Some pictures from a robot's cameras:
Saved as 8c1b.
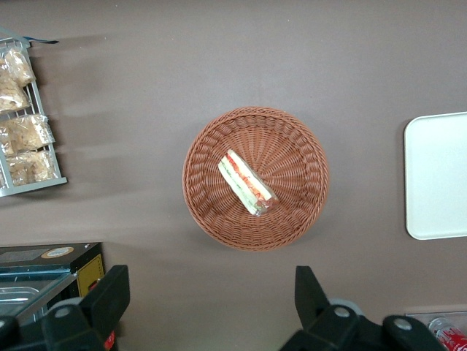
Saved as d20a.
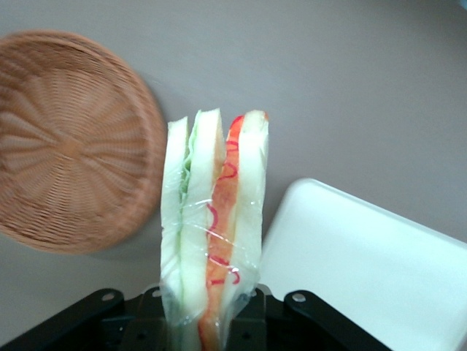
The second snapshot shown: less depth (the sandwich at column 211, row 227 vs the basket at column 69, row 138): the sandwich
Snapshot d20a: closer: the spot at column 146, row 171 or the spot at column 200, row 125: the spot at column 200, row 125
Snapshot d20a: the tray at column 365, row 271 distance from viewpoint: 18 inches
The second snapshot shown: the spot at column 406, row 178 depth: 17 inches
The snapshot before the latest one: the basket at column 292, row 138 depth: 23 inches
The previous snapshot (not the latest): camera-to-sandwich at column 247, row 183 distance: 21 inches
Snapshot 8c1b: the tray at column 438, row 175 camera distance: 24 inches
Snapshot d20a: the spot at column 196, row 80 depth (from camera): 16 inches
